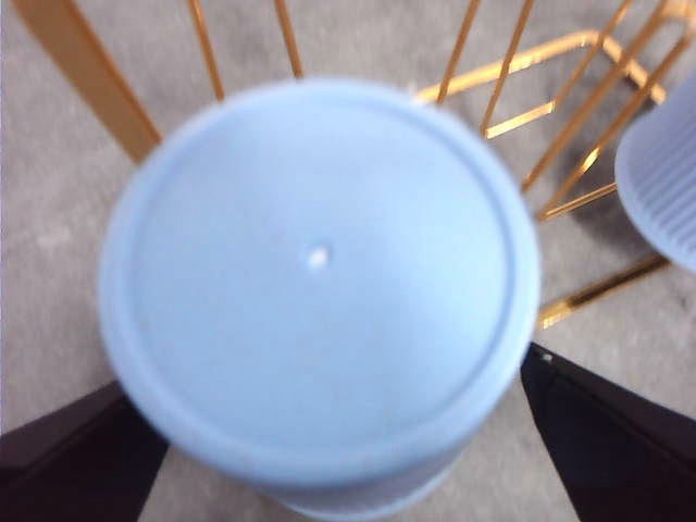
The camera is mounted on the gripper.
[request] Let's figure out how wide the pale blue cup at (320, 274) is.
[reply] 6.0 cm.
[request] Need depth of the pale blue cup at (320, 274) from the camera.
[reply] 6.8 cm.
